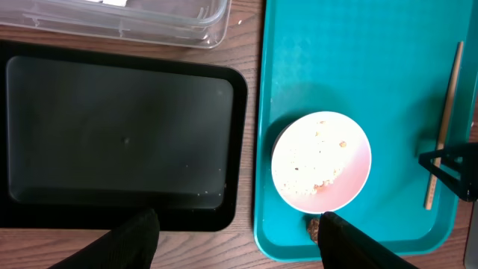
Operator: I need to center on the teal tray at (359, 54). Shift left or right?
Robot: right
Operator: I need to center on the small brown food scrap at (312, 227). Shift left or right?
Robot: right
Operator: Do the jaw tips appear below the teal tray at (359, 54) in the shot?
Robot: yes
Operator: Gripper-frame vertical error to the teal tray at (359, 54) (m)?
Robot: up 0.028 m
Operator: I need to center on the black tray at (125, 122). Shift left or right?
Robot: left
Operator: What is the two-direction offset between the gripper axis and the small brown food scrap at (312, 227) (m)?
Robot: right 0.097 m, then down 0.179 m
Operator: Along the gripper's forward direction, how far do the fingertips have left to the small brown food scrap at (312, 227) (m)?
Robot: 0.164 m
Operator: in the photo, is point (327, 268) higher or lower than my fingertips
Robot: lower
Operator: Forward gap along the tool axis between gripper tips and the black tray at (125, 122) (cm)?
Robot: 18.8 cm
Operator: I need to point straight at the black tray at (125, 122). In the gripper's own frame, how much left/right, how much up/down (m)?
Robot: left 0.133 m, then down 0.039 m
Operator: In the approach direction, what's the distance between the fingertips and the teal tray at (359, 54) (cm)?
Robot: 25.7 cm
